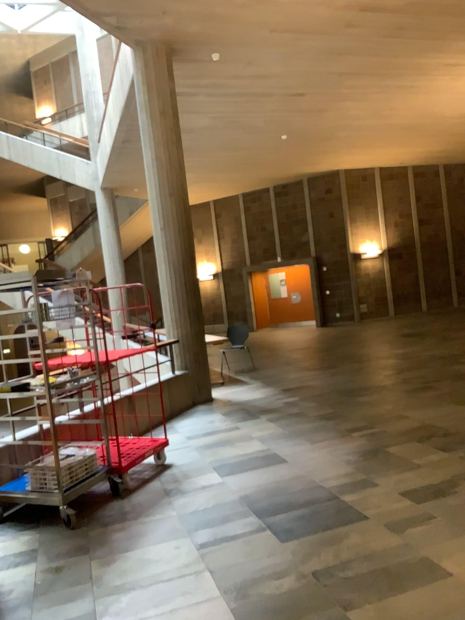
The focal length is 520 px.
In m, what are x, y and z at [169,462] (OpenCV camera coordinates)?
(-0.57, 1.37, 4.62)

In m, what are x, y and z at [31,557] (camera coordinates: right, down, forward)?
(-1.24, 1.52, 3.18)

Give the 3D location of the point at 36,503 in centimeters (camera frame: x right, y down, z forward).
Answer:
(-138, 137, 364)

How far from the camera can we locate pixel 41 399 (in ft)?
13.8

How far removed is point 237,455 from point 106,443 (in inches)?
44.8

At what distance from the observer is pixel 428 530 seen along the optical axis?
9.59 ft

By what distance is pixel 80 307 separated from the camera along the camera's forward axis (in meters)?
4.14

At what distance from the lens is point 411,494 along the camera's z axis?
3404mm

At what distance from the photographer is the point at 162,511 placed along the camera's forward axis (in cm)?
360

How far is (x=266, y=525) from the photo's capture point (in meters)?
3.20

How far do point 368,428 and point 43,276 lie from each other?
3.18 metres

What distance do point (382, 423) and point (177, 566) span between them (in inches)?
107

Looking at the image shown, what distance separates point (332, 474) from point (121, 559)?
5.46 feet

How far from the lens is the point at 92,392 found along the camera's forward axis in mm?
4301

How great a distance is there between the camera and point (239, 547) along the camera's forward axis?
2965mm

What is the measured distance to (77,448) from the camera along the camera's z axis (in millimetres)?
4156

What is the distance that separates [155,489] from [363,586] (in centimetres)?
197
